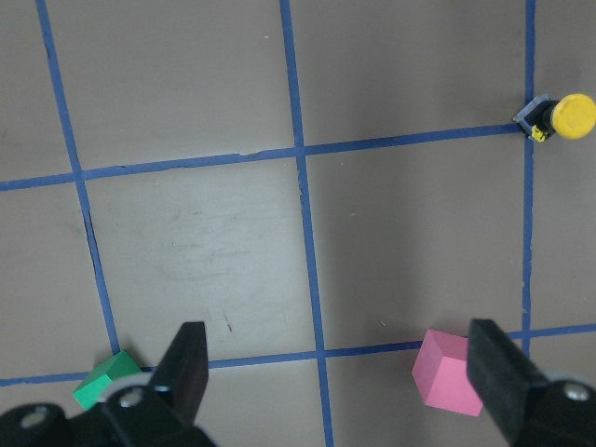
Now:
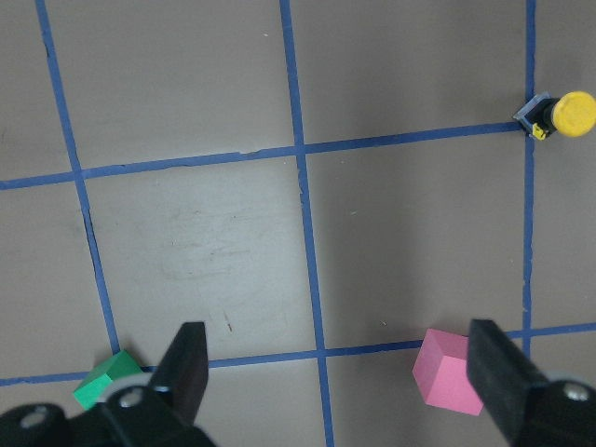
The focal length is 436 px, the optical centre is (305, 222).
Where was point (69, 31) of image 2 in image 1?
[69, 32]
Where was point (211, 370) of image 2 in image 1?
[211, 370]
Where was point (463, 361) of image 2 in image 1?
[462, 362]
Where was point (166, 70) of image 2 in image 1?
[166, 71]
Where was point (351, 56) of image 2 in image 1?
[351, 58]
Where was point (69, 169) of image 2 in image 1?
[69, 170]
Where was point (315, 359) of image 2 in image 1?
[314, 360]
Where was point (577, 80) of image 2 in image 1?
[577, 82]
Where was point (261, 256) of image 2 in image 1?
[261, 257]
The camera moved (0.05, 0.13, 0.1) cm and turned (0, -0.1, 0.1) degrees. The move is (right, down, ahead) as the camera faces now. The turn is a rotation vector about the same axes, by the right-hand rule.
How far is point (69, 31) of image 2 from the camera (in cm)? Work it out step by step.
Same point in image 1: (69, 32)
Lens distortion: small
With the camera's turn undone = (69, 32) rotated by (0, 0.1, -0.1) degrees = (70, 33)
Disparity in y = 33 - 31 = 2 px, too small to triangulate
Estimated depth ~ 42.8 cm
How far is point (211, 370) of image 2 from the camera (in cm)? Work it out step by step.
Same point in image 1: (211, 370)
Lens distortion: small
With the camera's turn undone = (211, 370) rotated by (0, 0.1, -0.1) degrees = (212, 370)
Disparity in x = 212 - 211 = 1 px, too small to triangulate
Estimated depth ~ 51.4 cm
